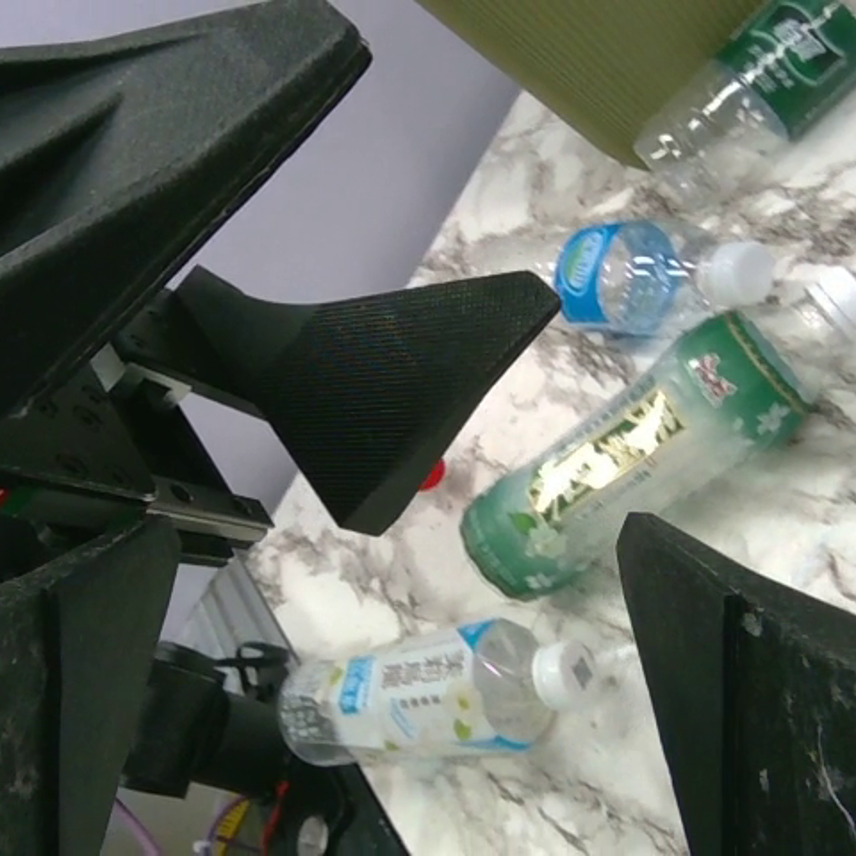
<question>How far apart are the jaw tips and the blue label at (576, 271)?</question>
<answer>13 inches</answer>
